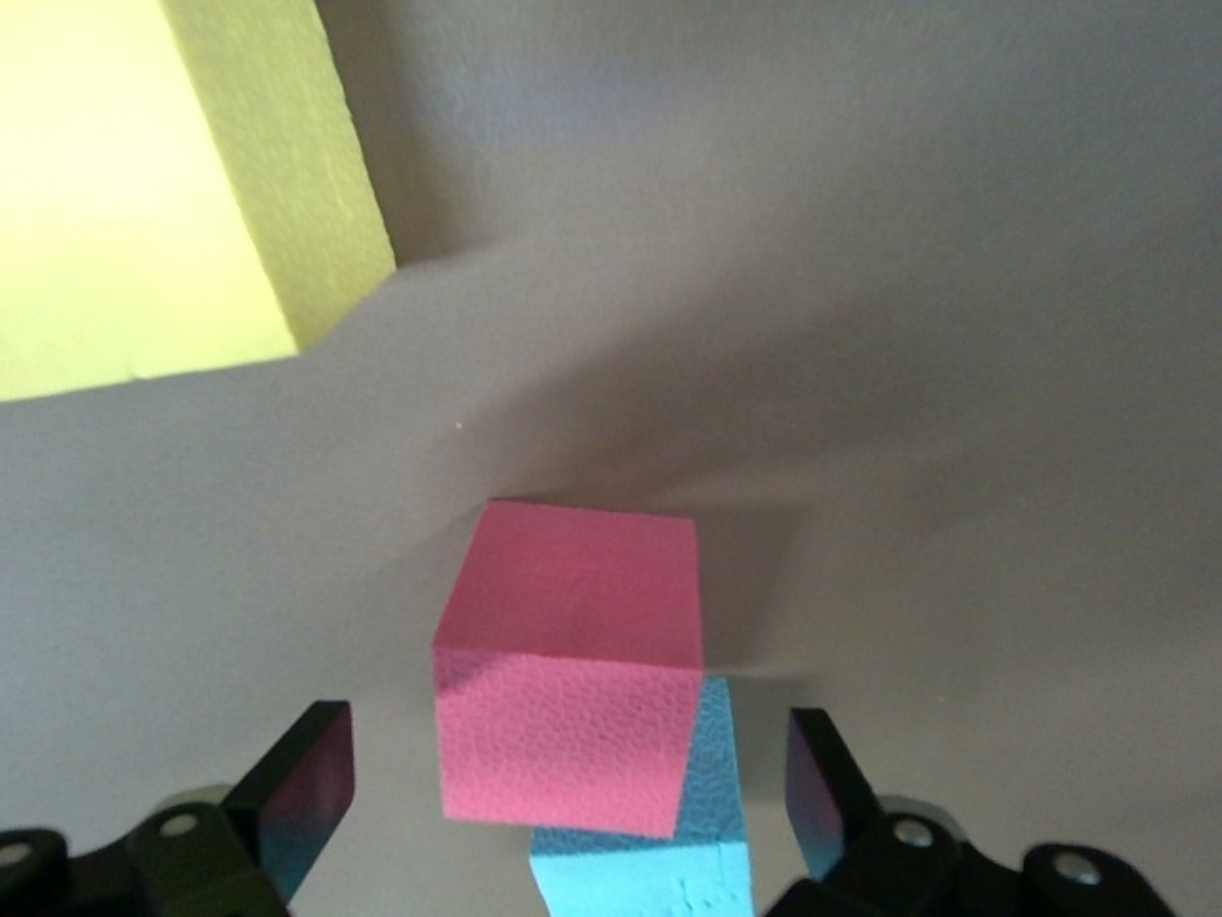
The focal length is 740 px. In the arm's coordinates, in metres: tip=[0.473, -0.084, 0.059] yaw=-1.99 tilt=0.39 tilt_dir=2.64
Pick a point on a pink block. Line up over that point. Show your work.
Pink block: pixel (566, 644)
Spot straight below the gripper: (572, 724)
Error right in the picture: about 0.000 m
Error up in the picture: about 0.021 m
Picture right, in the arm's axes = (cos(yaw), sin(yaw)) = (cos(-1.99), sin(-1.99)) = (-0.407, -0.913)
Picture up, in the arm's axes = (-sin(yaw), cos(yaw)) = (0.913, -0.407)
Move = error right * picture right + error up * picture up = 0.000 * (-0.407, -0.913) + 0.021 * (0.913, -0.407) = (0.019, -0.009) m
Goal = tip + move = (0.473, -0.084) + (0.019, -0.009) = (0.492, -0.093) m
Length of the move = sqrt(0.019^2 + (-0.009)^2) = 0.021 m
Lined up before moving (within 0.02 m)? 0.021 >= 0.02, so no
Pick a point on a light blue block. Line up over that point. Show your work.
Light blue block: pixel (592, 874)
Spot straight below the gripper: (572, 724)
Error right in the picture: about 0.002 m
Error up in the picture: about -0.061 m
Picture right, in the arm's axes = (cos(yaw), sin(yaw)) = (cos(-1.99), sin(-1.99)) = (-0.407, -0.913)
Picture up, in the arm's axes = (-sin(yaw), cos(yaw)) = (0.913, -0.407)
Move = error right * picture right + error up * picture up = 0.002 * (-0.407, -0.913) + (-0.061) * (0.913, -0.407) = (-0.057, 0.023) m
Goal = tip + move = (0.473, -0.084) + (-0.057, 0.023) = (0.416, -0.061) m
Length of the move = sqrt((-0.057)^2 + 0.023^2) = 0.061 m
Lined up before moving (within 0.02 m)? 0.061 >= 0.02, so no
